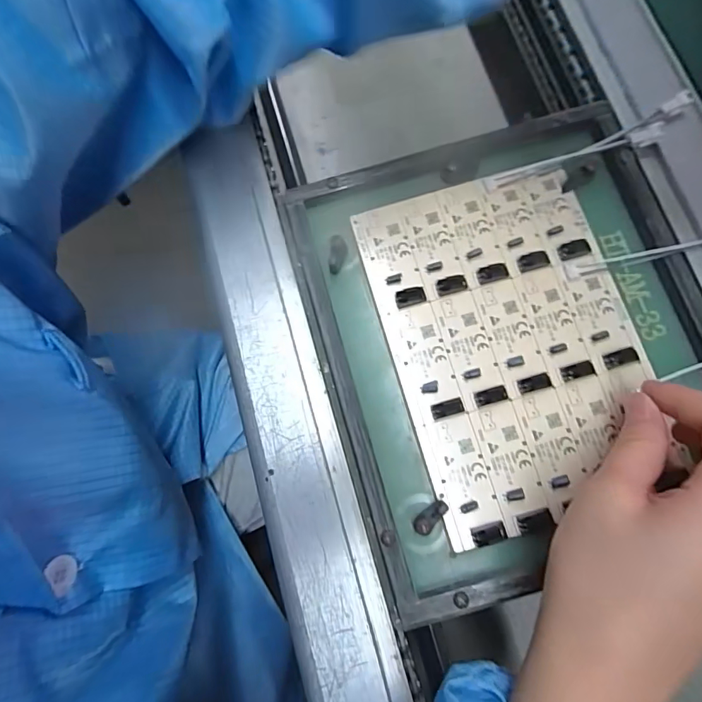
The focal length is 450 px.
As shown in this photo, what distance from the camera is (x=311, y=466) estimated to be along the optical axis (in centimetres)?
23.1

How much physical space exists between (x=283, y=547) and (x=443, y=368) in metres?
0.125

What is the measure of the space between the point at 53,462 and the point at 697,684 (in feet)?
1.361

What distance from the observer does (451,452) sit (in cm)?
23.8

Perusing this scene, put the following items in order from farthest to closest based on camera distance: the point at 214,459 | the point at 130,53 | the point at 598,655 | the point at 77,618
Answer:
1. the point at 214,459
2. the point at 77,618
3. the point at 130,53
4. the point at 598,655

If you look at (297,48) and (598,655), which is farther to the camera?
(297,48)

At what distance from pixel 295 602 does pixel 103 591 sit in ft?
0.389

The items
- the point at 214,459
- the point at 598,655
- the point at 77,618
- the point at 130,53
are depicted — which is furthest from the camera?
the point at 214,459

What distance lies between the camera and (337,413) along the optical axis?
247 millimetres

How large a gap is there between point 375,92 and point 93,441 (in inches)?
15.55

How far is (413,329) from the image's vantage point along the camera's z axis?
25.2 cm

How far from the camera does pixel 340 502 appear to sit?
0.754 ft

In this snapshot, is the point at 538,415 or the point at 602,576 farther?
the point at 538,415

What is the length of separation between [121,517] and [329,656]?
136 millimetres

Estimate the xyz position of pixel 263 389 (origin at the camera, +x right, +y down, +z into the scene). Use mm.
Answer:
(-47, 21, 241)

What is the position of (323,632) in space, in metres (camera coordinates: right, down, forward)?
(-0.013, 0.135, 0.214)

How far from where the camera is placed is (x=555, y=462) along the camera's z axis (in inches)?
9.17

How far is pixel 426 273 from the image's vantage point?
0.849 ft

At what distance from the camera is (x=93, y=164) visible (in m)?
0.257

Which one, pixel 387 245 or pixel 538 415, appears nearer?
pixel 538 415

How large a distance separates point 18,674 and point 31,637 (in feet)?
0.046

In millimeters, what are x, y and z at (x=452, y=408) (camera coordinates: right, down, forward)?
(54, 31, 239)

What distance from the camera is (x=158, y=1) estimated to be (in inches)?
6.38
